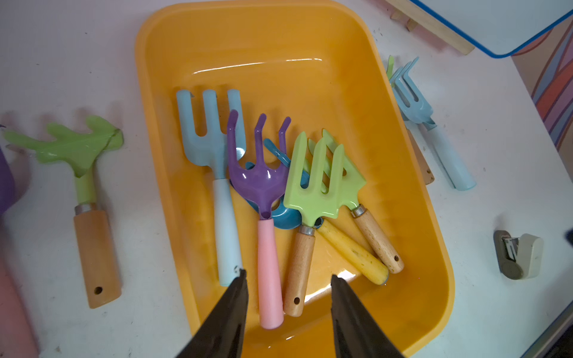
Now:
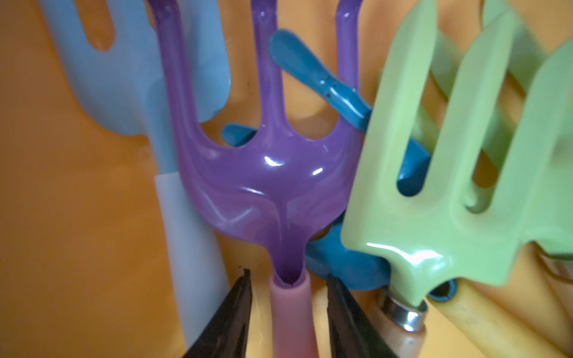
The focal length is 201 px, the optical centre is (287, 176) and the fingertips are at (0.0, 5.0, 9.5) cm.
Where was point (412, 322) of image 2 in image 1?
[310, 232]
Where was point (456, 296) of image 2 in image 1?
[322, 222]
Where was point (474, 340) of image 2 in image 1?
[329, 240]
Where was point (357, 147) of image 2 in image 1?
[287, 172]
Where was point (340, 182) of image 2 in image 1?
[282, 184]
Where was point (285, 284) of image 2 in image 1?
[264, 219]
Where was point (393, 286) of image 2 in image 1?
[302, 220]
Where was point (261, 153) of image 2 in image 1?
[257, 172]
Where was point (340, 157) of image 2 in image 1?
[281, 175]
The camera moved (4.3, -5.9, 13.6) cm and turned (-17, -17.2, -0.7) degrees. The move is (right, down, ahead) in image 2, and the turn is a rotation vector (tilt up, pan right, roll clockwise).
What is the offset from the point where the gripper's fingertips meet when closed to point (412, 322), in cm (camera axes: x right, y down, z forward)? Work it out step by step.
Same point in image 1: (310, 232)
Lens distortion: small
Without the rotation = (310, 232) rotated by (17, 17.2, 0.7) degrees = (373, 173)
Disparity in y = 173 - 322 = -149 px
Pixels from centre = 173 - 176 = -3 px
Depth = (focal length * move down - pixels from centre * move ahead) / disparity = (201 * (-5.9) - (-3) * 13.6) / (-149) = (-1185.9 - (-40.8)) / (-149) = -1145.1 / (-149) = 7.7 cm
Right of the camera ~ 4.8 cm
Down from the camera ~ 5.3 cm
Offset = (right, down, depth) - fingertips = (4.8, 5.3, 7.7) - (0.0, 5.0, 9.5) = (4.8, 0.3, -1.8) cm
Is that point where the fingertips would close? maybe
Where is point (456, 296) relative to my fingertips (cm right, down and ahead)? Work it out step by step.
Same point in image 1: (322, 222)
Lens distortion: small
Without the rotation = (322, 222) rotated by (17, 17.2, 0.7) degrees = (388, 164)
Disparity in y = 164 - 296 = -132 px
Pixels from centre = 164 - 176 = -12 px
Depth = (focal length * move down - pixels from centre * move ahead) / disparity = (201 * (-5.9) - (-12) * 13.6) / (-132) = (-1185.9 - (-163.2)) / (-132) = -1022.7 / (-132) = 7.7 cm
Right of the camera ~ 6.5 cm
Down from the camera ~ 4.3 cm
Offset = (right, down, depth) - fingertips = (6.5, 4.3, 7.7) - (0.0, 5.0, 9.5) = (6.5, -0.7, -1.8) cm
Is that point where the fingertips would close? no
